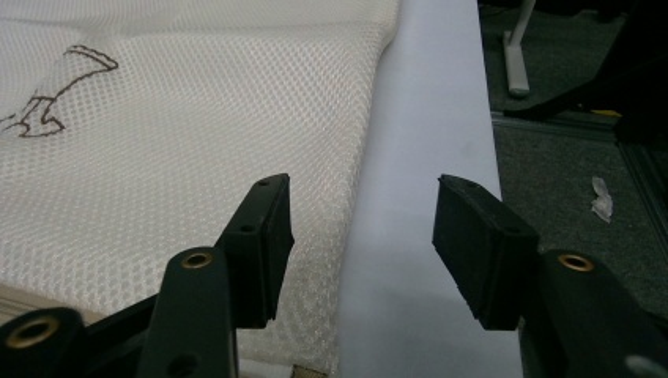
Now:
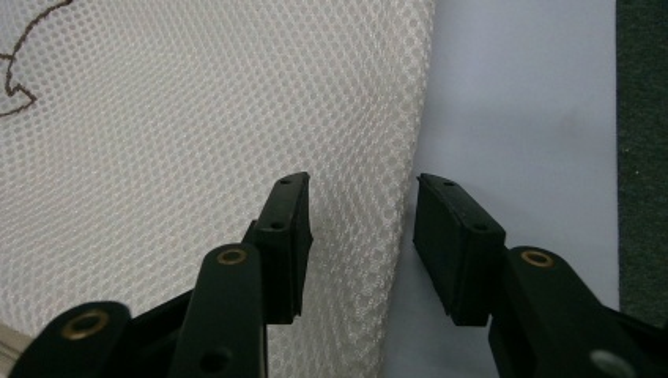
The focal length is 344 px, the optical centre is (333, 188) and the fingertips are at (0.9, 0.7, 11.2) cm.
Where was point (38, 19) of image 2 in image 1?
[83, 77]
